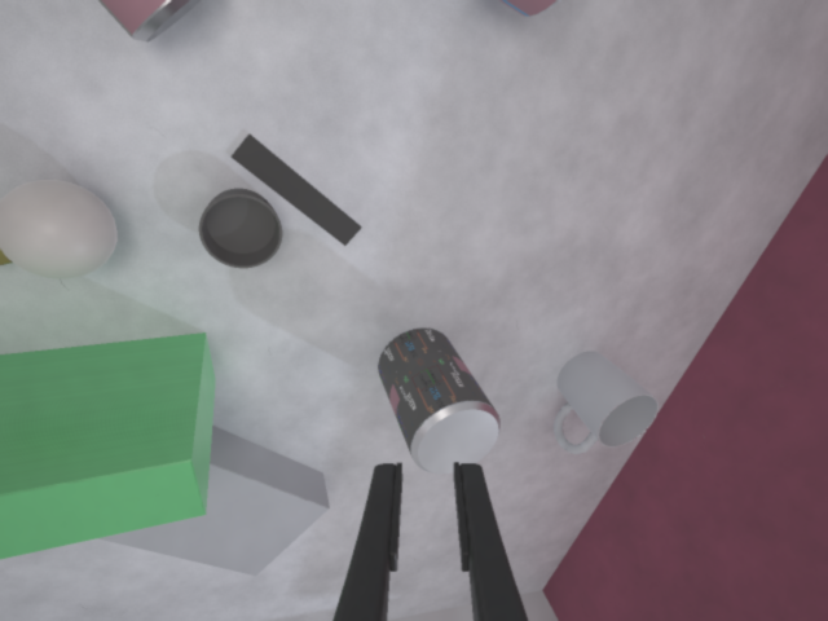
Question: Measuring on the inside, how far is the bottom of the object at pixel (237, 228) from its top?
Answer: 0.7 in

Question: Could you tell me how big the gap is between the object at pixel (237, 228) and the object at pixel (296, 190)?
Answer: 0.3 in

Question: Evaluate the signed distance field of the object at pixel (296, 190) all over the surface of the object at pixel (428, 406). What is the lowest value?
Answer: 3.9 in

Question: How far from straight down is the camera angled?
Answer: 36 degrees

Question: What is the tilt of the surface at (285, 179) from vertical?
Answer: 90 degrees

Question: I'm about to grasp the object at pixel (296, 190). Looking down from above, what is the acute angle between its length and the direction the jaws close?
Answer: 48 degrees

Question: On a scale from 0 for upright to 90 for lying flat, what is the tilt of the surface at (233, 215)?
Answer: 90 degrees

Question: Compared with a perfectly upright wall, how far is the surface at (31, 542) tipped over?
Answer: 90 degrees

